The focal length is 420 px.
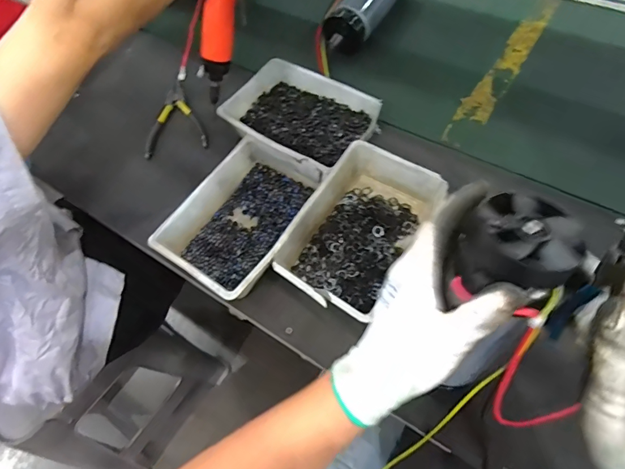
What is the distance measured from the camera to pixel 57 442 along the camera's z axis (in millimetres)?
784

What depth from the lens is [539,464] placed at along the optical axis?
0.39 m

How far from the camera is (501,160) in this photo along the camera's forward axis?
701 millimetres

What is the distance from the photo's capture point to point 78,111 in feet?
2.35

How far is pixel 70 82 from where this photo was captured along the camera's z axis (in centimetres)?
39.7

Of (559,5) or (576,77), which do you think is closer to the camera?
(576,77)

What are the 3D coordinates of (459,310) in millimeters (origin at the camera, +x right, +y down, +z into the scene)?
(98, 51, 278)

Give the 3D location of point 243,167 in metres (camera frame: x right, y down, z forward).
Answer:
(-0.099, -0.095, 0.593)

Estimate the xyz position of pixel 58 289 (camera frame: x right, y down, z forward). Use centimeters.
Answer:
(-35.3, 7.7, 57.8)

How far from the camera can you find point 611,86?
0.62 m

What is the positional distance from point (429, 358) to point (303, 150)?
39.4 centimetres

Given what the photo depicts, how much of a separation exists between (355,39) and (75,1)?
1.494 feet

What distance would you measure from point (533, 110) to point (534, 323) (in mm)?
520

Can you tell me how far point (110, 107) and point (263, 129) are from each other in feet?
1.04

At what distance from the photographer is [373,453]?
1.902 feet

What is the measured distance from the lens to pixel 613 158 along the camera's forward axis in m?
0.60

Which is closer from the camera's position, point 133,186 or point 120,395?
point 133,186

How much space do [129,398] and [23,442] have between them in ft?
1.65

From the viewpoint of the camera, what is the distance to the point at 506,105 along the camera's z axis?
27.34 inches

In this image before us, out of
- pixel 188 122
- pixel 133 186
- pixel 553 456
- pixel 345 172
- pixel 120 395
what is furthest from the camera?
pixel 120 395

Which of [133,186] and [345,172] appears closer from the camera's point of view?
[345,172]

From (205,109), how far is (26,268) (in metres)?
0.34

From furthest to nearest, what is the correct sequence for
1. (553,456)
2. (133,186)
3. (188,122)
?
(188,122)
(133,186)
(553,456)
